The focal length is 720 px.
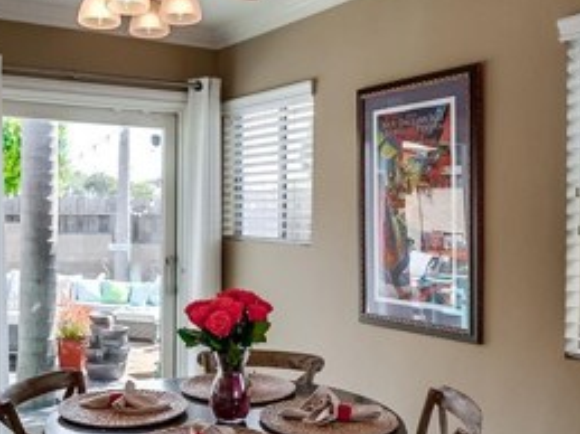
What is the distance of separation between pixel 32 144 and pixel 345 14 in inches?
77.9

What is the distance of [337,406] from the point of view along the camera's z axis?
7.51 ft

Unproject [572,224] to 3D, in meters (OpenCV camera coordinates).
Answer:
(1.02, 0.03, 2.77)

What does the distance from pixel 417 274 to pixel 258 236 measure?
1358mm

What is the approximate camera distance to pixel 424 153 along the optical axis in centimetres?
332

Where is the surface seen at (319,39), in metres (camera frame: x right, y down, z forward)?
(0.15, -0.98, 3.98)

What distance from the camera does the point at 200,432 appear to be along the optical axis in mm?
1936

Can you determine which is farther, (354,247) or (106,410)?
(354,247)

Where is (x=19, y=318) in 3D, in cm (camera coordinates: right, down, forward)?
(-163, 61, 419)

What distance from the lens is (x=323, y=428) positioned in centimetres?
216

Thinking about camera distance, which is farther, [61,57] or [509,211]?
[61,57]

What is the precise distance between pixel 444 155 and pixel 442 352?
0.86 meters

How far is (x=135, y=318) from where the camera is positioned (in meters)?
4.64

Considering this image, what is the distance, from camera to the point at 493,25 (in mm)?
3042

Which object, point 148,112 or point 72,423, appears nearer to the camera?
point 72,423

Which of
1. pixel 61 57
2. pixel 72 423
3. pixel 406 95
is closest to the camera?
pixel 72 423

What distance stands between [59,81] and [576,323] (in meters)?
3.03

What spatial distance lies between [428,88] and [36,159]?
234 cm

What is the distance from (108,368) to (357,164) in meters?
2.12

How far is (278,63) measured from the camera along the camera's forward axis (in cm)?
429

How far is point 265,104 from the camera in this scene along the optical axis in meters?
4.39

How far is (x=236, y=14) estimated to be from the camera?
4.35 meters

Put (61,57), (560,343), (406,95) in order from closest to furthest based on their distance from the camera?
(560,343)
(406,95)
(61,57)
